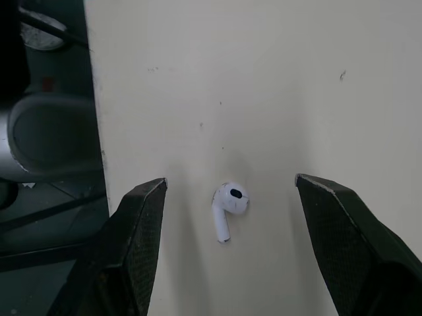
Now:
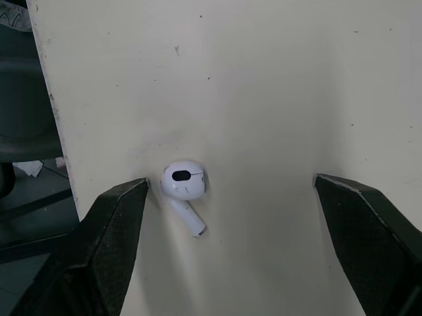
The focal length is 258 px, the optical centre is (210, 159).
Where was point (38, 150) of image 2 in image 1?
[59, 173]
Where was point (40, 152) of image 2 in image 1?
[60, 175]
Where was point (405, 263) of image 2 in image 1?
on the gripper
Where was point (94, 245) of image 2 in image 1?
on the gripper
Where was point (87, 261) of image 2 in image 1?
on the gripper
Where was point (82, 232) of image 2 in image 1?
on the gripper
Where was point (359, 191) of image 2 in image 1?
on the gripper
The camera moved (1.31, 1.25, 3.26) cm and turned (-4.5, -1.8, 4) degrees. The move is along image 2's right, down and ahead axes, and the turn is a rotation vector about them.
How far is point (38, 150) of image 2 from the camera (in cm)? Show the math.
Match in image 1: (59, 173)
Lens distortion: small
With the camera's turn undone = (59, 173) rotated by (4.5, 1.8, -4) degrees = (71, 163)
Disparity in x = 71 - 38 = 33 px
Pixels from centre = 71 - 210 = -139 px
Depth = (focal length * move right - pixels from centre * move ahead) / disparity = (258 * 1.31 - (-139) * 3.26) / 33 = (337.98 - (-453.14)) / 33 = 791.12 / 33 = 24.0 cm
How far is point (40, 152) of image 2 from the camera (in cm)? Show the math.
Match in image 1: (60, 175)
Lens distortion: small
With the camera's turn undone = (60, 175) rotated by (4.5, 1.8, -4) degrees = (72, 165)
Disparity in x = 72 - 40 = 32 px
Pixels from centre = 72 - 210 = -138 px
Depth = (focal length * move right - pixels from centre * move ahead) / disparity = (258 * 1.31 - (-138) * 3.26) / 32 = (337.98 - (-449.88)) / 32 = 787.86 / 32 = 24.6 cm
